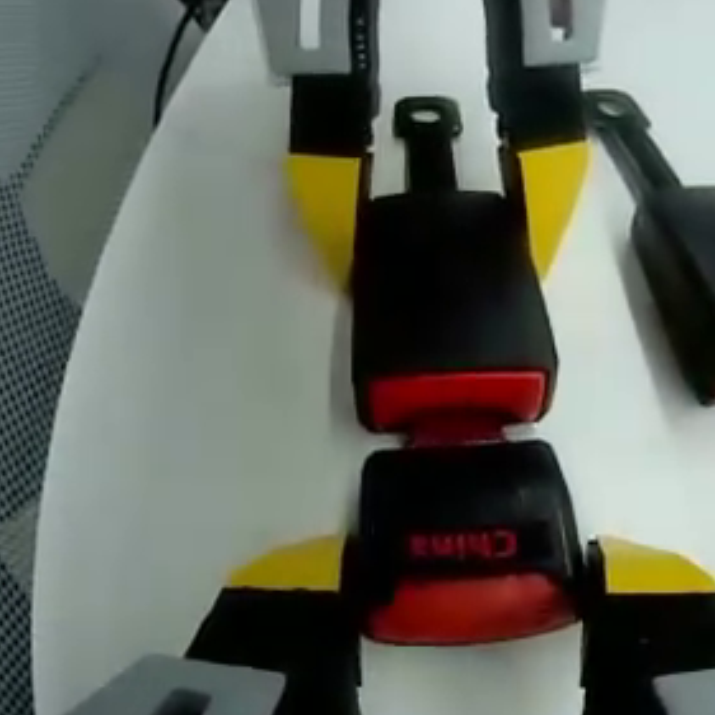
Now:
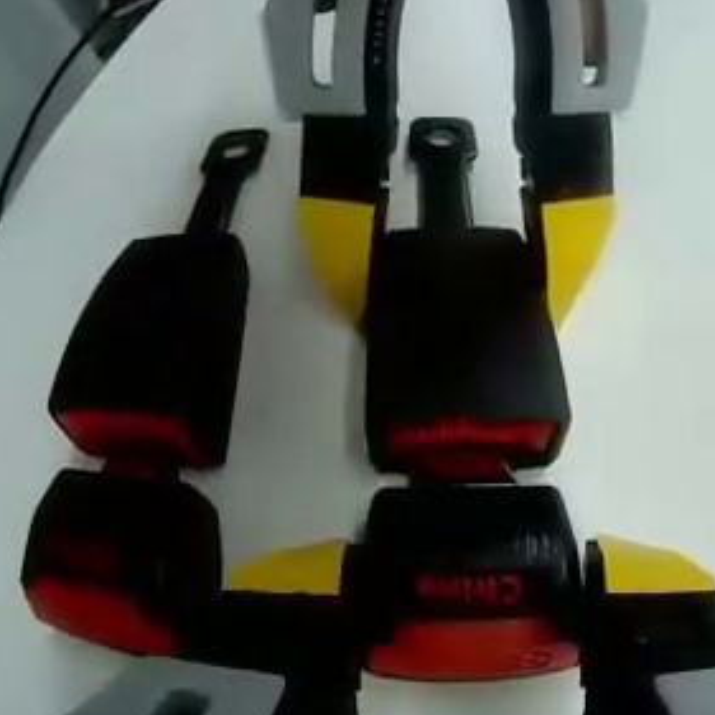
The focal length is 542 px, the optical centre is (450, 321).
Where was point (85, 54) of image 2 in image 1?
[196, 20]
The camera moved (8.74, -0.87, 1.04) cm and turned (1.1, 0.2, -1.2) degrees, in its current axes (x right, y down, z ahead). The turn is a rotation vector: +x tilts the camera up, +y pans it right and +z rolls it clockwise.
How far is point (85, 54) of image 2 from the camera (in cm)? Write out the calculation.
In image 1: (196, 20)
Lens distortion: too large to triangulate
Depth by eye ≈ 26.8 cm
